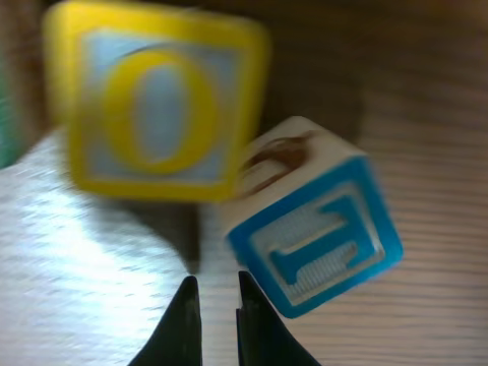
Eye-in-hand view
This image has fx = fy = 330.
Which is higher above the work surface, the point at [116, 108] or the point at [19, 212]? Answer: point at [116, 108]
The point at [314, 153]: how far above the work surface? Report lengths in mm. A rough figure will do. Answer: 17
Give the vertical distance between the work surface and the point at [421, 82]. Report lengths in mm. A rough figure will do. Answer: 0
